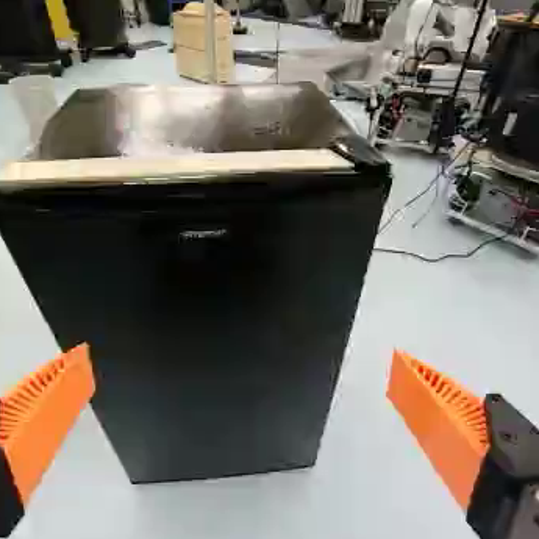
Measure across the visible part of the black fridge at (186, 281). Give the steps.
Actual size ~ 46.9 cm
Edge pixels: (28, 287), (364, 276)
Size in pixels = sqrt((364 - 28)**2 + (287 - 276)**2) = 336 px
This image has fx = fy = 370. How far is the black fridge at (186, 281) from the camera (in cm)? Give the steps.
Distance from the camera = focal length * actual size / size in pixels = 370 * 46.9 / 336 = 51.6 cm
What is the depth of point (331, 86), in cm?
340.3
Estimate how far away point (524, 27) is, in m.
2.200
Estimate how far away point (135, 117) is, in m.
0.612
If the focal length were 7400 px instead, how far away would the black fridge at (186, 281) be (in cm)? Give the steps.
Distance from the camera = focal length * actual size / size in pixels = 7400 * 46.9 / 336 = 1032.9 cm
